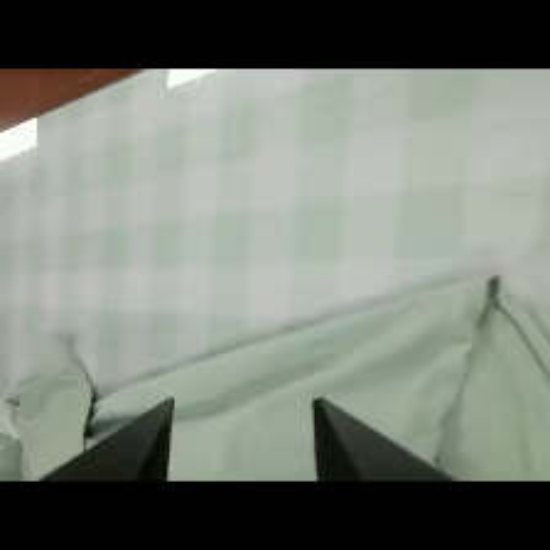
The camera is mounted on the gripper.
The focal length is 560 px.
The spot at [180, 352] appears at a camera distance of 0.455 m.
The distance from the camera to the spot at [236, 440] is 0.409 m.
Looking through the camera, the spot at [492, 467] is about 0.291 m away.
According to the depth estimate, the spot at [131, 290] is 0.502 m from the camera.
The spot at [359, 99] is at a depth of 0.343 m.
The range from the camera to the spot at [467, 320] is 0.299 m.
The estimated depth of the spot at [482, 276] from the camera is 0.294 m.
